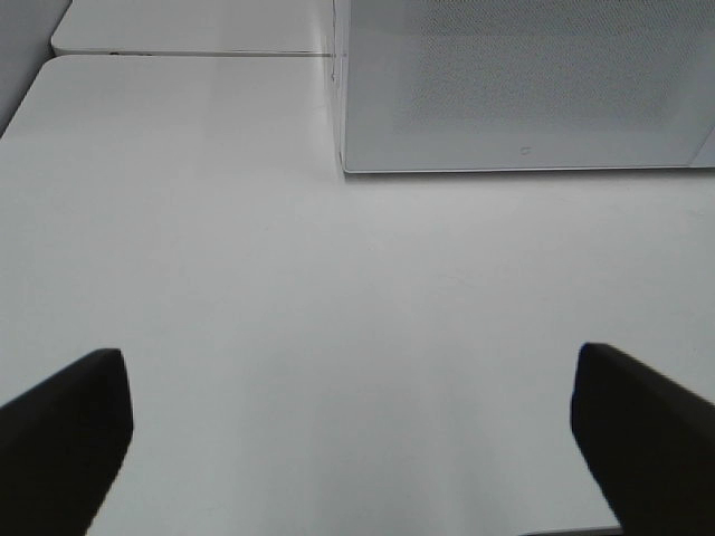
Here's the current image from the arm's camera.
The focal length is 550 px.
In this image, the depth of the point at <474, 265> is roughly 45.0 centimeters.
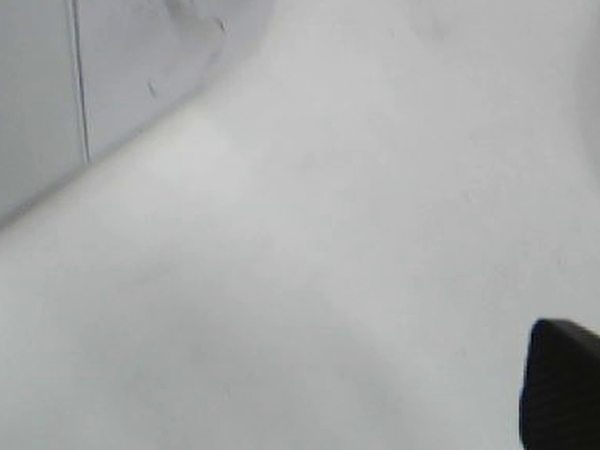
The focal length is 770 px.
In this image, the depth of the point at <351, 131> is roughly 36.1 centimeters.
